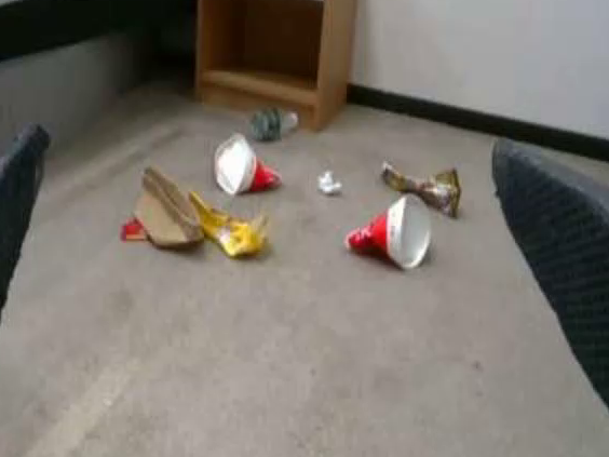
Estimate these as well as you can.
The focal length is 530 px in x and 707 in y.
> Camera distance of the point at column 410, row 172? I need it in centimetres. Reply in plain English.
The distance between the lens and the point at column 410, row 172 is 122.5 centimetres.
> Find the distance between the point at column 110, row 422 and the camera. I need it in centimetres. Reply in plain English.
In this image, the depth of the point at column 110, row 422 is roughly 56.0 centimetres.
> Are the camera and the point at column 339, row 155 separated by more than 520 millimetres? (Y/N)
Y
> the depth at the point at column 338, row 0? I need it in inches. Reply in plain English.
From where the picture was taken, the point at column 338, row 0 is about 52.8 inches away.
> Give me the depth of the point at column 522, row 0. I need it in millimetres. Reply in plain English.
From where the picture was taken, the point at column 522, row 0 is about 1371 millimetres away.
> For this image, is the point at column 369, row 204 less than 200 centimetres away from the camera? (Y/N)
Y
